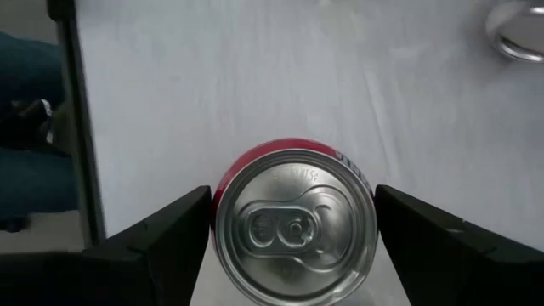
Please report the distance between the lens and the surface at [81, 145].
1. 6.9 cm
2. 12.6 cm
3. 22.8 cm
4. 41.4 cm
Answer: 3
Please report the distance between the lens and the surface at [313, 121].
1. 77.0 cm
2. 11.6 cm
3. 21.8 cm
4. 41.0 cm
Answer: 3
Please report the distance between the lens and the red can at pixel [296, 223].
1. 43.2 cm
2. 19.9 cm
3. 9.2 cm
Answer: 3
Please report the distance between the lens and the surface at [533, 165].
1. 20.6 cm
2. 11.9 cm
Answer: 1
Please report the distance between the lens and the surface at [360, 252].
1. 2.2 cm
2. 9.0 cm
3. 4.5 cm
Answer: 2
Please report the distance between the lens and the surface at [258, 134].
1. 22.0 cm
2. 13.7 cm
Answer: 1
